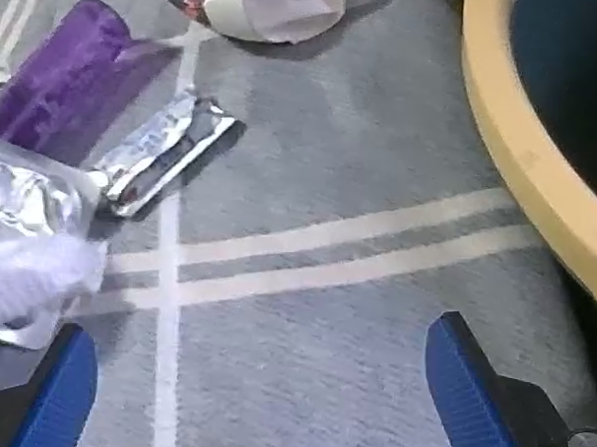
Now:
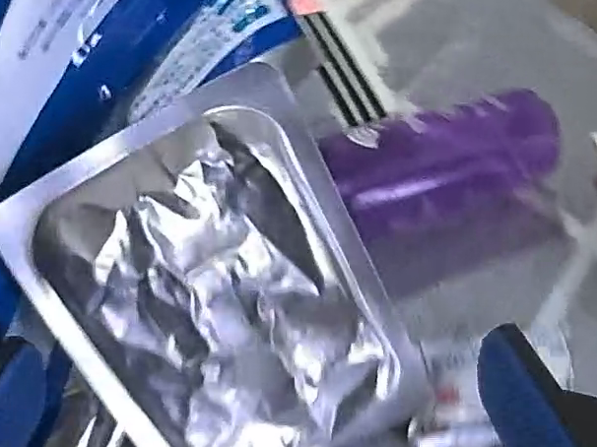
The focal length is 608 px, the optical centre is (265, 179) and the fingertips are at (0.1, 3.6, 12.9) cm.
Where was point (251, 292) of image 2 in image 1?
out of view
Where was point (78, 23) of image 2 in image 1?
out of view
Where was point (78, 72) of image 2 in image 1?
out of view
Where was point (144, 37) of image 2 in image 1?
out of view
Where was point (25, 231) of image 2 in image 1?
out of view
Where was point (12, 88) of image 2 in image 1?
out of view
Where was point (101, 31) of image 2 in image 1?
out of view
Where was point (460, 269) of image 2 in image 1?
[112, 119]
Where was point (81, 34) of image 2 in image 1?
out of view
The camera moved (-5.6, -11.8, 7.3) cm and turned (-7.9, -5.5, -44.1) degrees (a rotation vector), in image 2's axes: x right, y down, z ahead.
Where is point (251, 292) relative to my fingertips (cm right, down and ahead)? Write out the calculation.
Same point in image 1: out of view, so can't triangulate
Depth by eye: about 12.9 cm
Right of the camera = (x - centre x) * depth / focal length = (251 - 265) * 12.9 / 608 = -0.3 cm
Down from the camera = (y - centre y) * depth / focal length = (292 - 179) * 12.9 / 608 = 2.4 cm
Offset = (right, down, depth) - fingertips = (-0.3, 2.4, 12.9) - (0.1, 3.6, 12.9) = (-0.4, -1.2, 0.0) cm
Between the fingers? maybe
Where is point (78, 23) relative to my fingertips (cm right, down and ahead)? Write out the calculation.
Same point in image 1: out of view, so can't triangulate
Depth by eye: about 13.1 cm
Right of the camera: about -4.3 cm
Down from the camera: about -3.6 cm
Offset = (right, down, depth) - fingertips = (-4.3, -3.6, 13.1) - (0.1, 3.6, 12.9) = (-4.4, -7.2, 0.2) cm
Between the fingers? no
